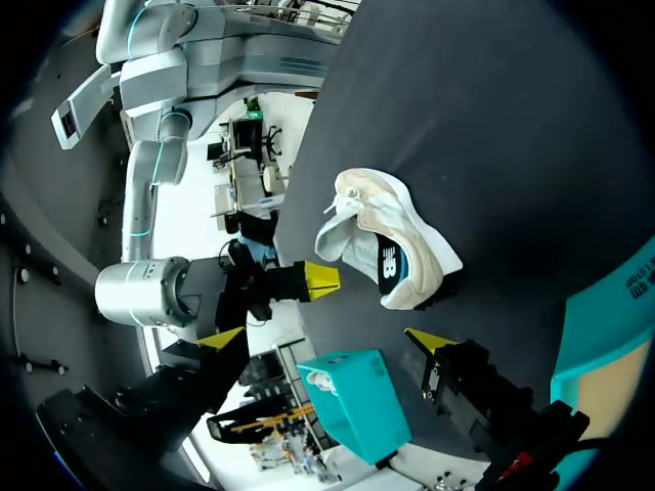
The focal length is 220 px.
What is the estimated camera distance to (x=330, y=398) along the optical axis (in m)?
0.689

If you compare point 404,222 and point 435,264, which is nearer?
point 435,264

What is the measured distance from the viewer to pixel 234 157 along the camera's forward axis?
346.2 cm

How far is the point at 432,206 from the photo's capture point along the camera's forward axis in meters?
0.290

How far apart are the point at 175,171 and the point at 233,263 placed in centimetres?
45.1

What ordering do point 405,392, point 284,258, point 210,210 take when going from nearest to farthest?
point 405,392, point 284,258, point 210,210

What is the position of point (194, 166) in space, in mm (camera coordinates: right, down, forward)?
(-2785, -1806, 3751)

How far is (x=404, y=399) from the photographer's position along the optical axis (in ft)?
1.327

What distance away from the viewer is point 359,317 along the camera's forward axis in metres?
0.537

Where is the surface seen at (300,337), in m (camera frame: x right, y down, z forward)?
(-0.387, 1.321, 3.123)

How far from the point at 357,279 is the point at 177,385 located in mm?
482

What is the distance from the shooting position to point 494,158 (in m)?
0.182

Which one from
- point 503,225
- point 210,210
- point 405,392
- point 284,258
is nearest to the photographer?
point 503,225

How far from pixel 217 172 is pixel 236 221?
2616mm

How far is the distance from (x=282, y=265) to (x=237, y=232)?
1310 mm

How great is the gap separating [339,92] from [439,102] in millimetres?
285

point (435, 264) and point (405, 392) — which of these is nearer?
point (435, 264)

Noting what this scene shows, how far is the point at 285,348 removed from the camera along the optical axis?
9.600 feet

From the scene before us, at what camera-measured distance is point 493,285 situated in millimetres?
216

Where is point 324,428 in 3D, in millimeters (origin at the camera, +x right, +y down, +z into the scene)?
(-3, 675, 621)

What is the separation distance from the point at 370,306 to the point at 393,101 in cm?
42.8

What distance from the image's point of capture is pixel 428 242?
10.81 inches

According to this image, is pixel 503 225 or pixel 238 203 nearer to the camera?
pixel 503 225
